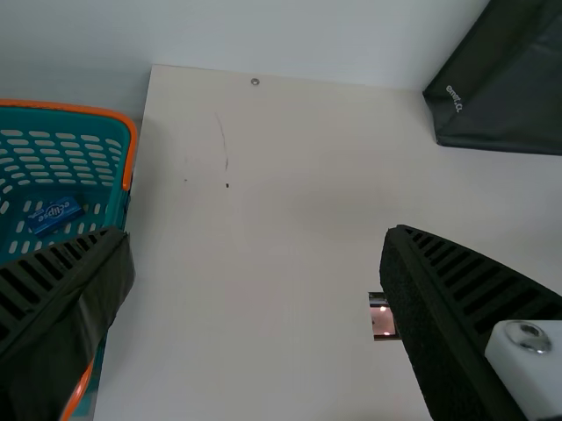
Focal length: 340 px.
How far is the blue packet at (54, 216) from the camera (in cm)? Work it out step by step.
True span ~ 4.1 cm
Endpoints: (48, 204), (60, 226)
Span in the image = sqrt((60 - 48)**2 + (226 - 204)**2) = 25 px
Distance from the camera = focal length * true span / span in the image = 340 * 4.1 / 25 = 55.8 cm
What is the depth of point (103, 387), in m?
0.348
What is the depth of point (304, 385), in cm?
38.3
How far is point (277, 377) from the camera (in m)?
0.382
